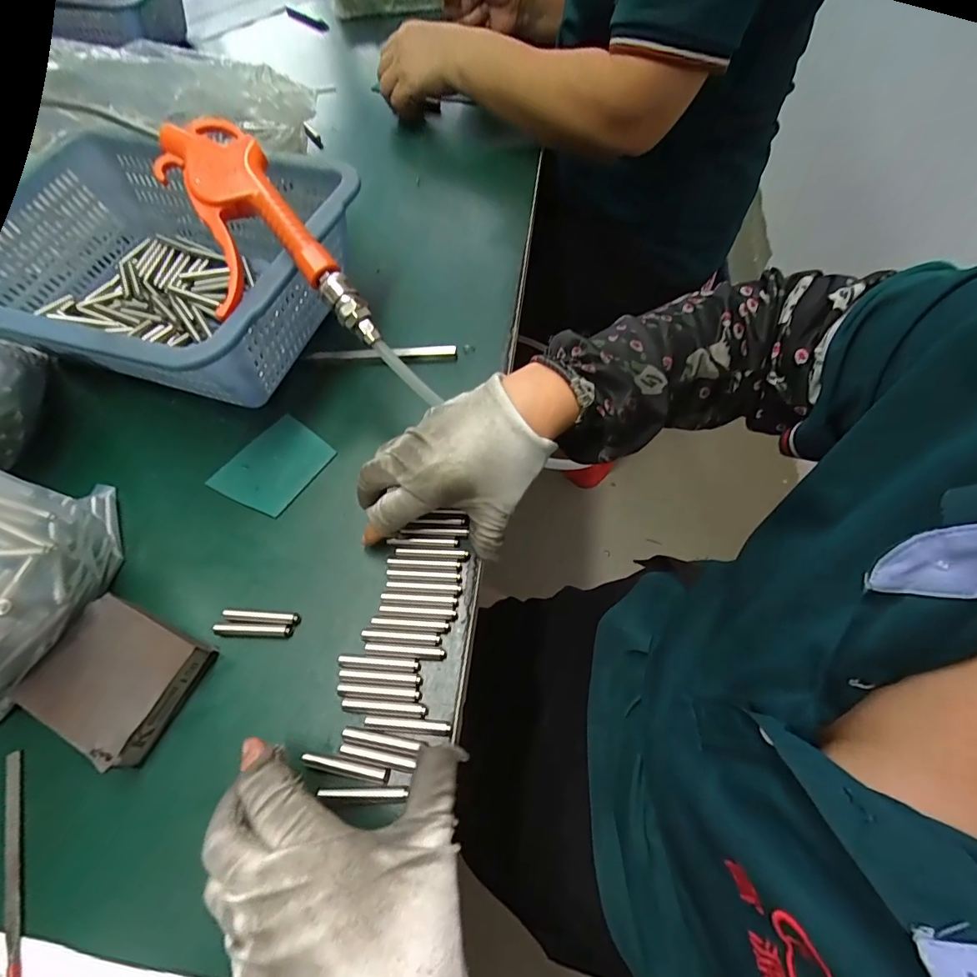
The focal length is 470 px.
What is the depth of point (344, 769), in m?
0.250
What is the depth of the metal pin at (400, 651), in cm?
28.0
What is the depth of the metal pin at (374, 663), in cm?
27.8
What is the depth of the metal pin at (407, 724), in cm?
26.1
